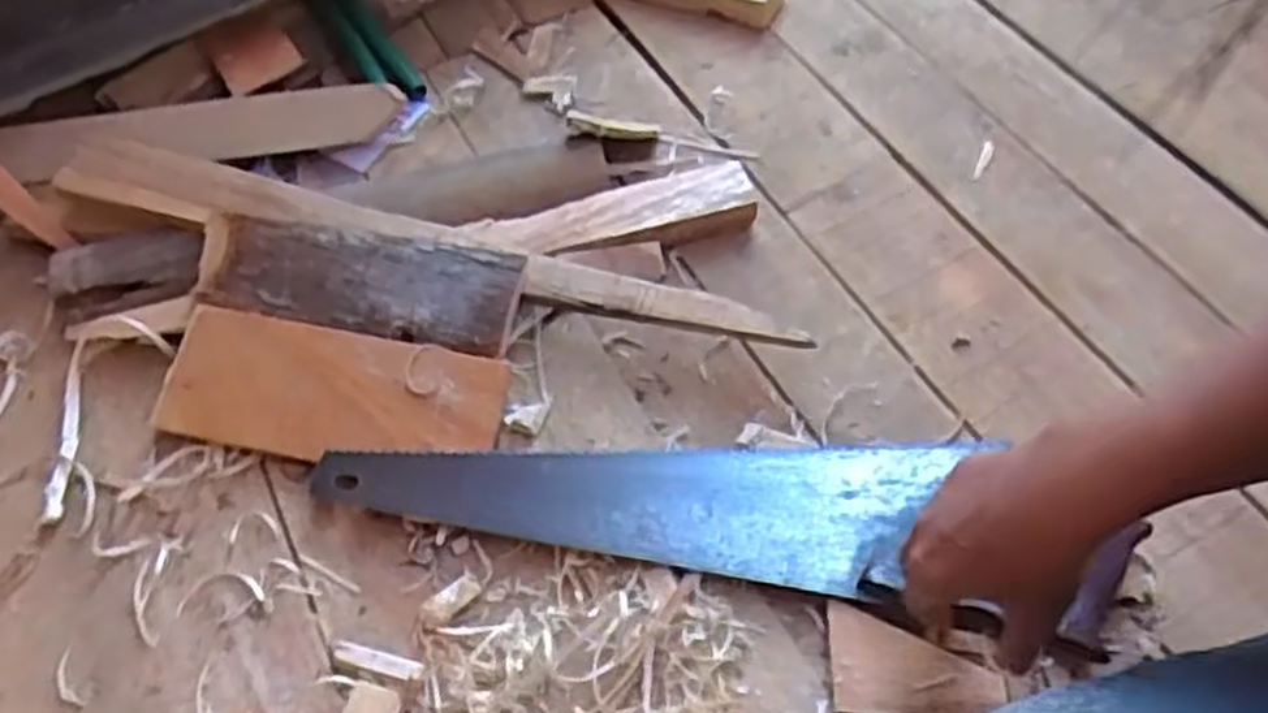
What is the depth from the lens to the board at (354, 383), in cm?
71.7
